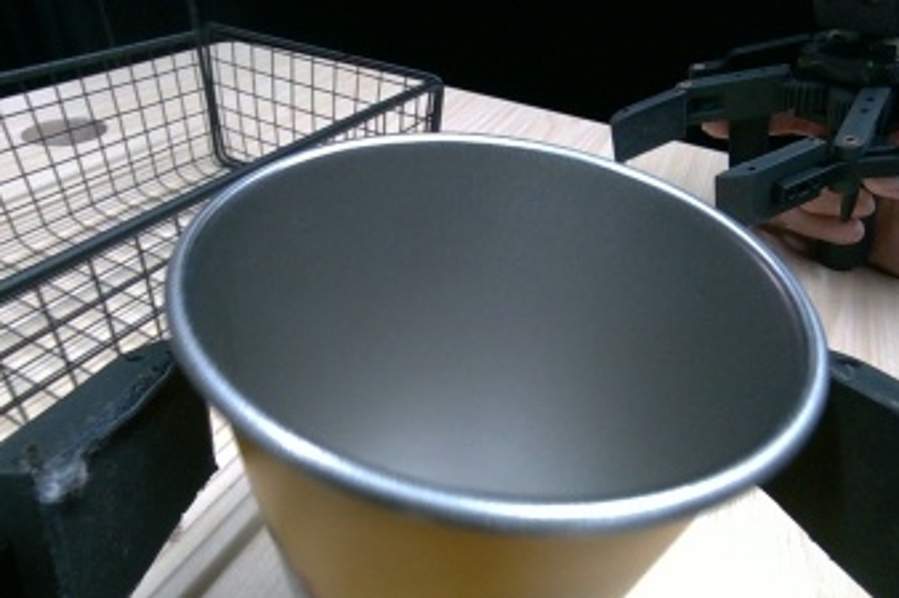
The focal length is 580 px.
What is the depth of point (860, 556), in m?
0.07
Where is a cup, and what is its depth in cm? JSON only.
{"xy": [501, 399], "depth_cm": 13.4}
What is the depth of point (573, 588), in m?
0.06
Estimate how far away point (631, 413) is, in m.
0.10
